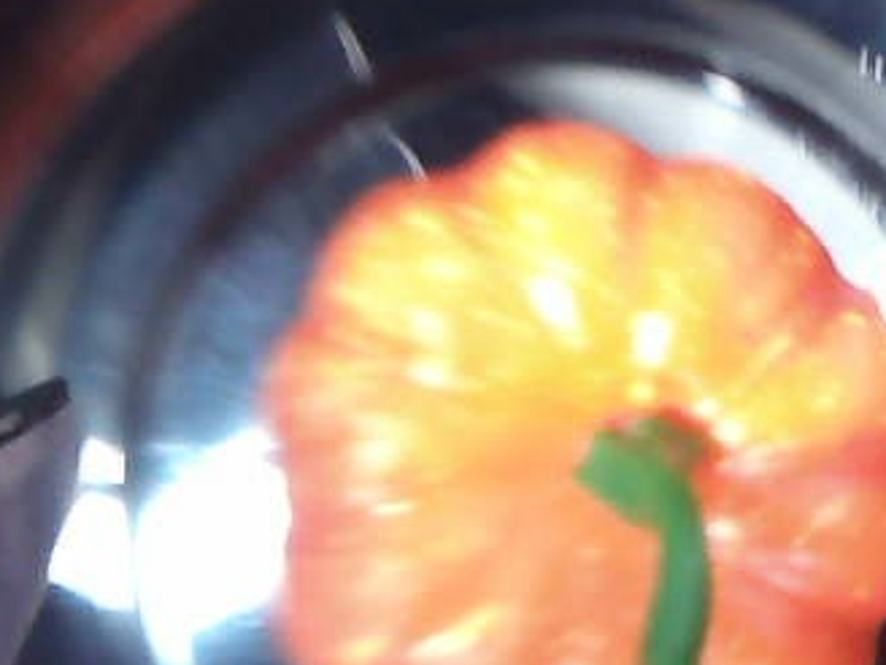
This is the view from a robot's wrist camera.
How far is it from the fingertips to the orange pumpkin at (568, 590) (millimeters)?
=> That's about 27 millimeters.
